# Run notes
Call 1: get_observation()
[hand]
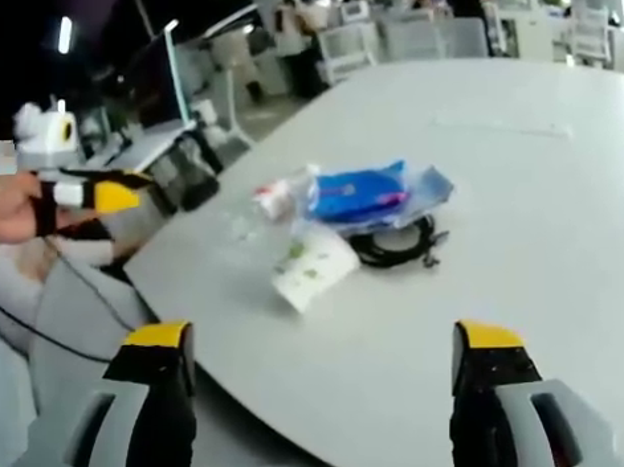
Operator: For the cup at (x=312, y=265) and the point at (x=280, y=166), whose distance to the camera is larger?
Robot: point at (x=280, y=166)
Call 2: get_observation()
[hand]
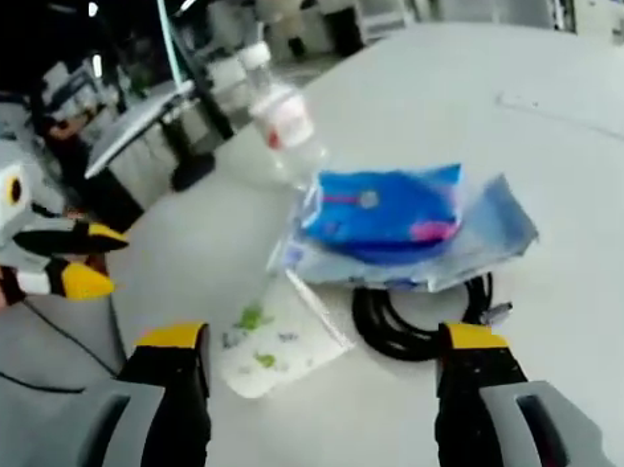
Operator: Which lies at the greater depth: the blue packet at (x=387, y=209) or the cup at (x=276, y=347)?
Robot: blue packet
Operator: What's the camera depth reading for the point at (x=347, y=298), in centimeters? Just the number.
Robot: 22.1
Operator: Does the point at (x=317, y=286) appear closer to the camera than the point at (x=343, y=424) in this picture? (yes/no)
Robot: no
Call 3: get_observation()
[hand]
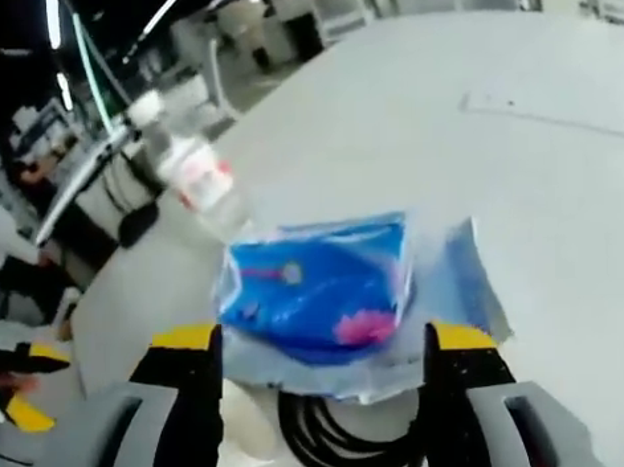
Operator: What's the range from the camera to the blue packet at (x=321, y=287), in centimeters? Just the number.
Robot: 17.7
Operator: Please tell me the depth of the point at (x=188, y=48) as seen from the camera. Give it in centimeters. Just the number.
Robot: 347.6
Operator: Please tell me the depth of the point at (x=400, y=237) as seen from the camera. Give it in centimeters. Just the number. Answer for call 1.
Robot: 32.9
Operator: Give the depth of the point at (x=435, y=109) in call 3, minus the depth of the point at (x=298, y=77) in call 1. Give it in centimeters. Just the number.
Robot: -292.2
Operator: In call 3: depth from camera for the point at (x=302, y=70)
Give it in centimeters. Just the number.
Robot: 61.3
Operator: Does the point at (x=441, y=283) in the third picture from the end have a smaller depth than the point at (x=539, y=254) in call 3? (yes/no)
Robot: no
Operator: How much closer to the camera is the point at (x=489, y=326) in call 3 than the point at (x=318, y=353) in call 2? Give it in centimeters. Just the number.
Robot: 5.1
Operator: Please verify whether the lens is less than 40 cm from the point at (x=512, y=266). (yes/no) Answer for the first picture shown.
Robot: yes
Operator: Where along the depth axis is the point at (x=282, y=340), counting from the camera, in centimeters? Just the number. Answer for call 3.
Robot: 17.1
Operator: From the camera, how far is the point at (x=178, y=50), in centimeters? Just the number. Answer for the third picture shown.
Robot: 341.8
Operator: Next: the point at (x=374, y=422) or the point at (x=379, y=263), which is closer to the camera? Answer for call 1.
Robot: point at (x=374, y=422)
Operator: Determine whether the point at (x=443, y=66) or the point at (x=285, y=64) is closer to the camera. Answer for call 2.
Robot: point at (x=443, y=66)
